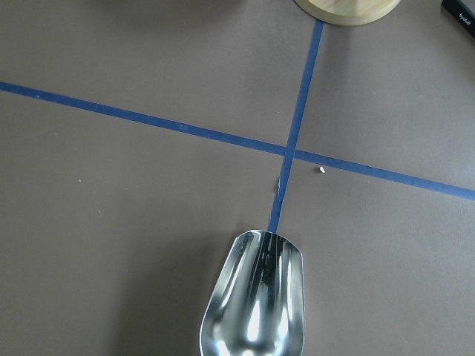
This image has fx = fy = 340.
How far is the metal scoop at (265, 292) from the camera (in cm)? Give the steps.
Real span ≈ 9.2 cm
Edge pixels: (212, 292), (303, 292)
Apparent span = 303 - 212 = 91 px
Distance = focal length × real span / apparent span = 340 × 9.2 / 91 = 34.4 cm
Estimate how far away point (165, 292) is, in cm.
35.9
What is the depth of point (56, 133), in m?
0.38
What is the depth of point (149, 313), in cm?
35.6
